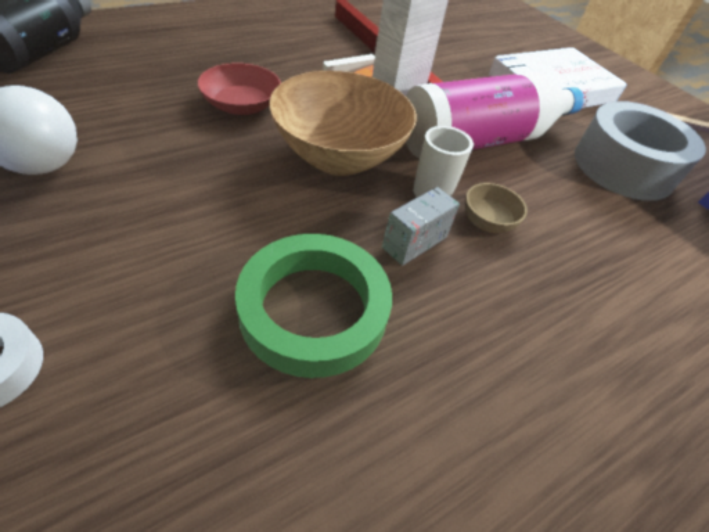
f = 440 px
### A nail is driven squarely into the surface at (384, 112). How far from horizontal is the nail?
32 deg

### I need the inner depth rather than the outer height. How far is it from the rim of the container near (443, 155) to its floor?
0.057 m

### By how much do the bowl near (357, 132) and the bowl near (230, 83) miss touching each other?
0.038 m

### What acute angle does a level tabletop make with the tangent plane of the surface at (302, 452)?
0 deg

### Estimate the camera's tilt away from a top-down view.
40 deg

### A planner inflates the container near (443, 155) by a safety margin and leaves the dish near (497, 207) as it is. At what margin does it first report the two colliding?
0.012 m

